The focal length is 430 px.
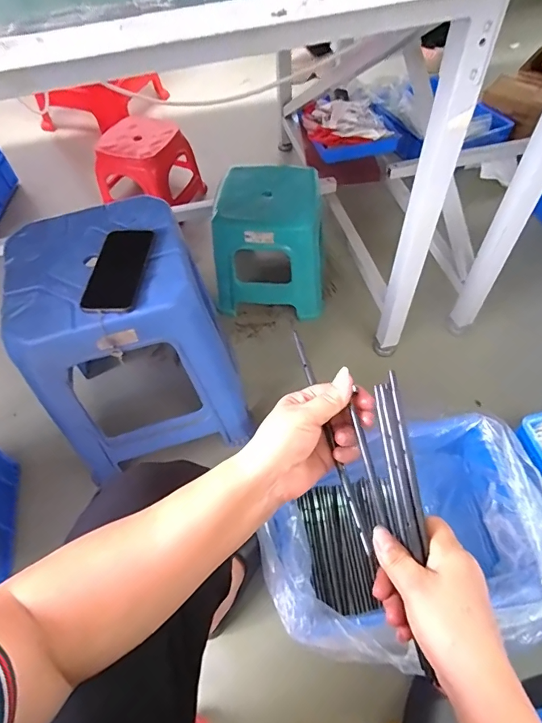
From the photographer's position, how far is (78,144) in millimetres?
1741

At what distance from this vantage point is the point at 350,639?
0.613m

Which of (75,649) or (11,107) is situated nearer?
(75,649)

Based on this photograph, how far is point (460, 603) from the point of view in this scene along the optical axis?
291mm

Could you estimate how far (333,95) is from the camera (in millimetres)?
1285

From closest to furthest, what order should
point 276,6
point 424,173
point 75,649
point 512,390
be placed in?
point 75,649, point 276,6, point 424,173, point 512,390

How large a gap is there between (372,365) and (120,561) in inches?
30.99

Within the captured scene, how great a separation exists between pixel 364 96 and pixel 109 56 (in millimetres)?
1278

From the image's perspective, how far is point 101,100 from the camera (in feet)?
4.876

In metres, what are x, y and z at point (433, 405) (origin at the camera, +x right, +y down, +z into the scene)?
(0.371, 0.101, 0.982)

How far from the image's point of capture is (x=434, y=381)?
1.010 metres

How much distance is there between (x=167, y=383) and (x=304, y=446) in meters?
0.704

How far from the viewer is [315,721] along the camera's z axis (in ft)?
2.212

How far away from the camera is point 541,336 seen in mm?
971

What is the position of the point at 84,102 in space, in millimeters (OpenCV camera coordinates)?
(-653, -910, 1507)

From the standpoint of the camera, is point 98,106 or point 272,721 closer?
point 272,721

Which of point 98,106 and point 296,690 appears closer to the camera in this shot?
point 296,690

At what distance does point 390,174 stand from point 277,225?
0.484m

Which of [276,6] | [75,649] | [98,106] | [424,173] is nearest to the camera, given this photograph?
[75,649]

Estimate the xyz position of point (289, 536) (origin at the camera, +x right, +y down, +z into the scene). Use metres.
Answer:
(0.031, 0.293, 0.720)

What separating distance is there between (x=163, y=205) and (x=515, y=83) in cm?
138.6

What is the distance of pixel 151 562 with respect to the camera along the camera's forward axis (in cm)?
32.1

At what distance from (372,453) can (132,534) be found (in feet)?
0.685
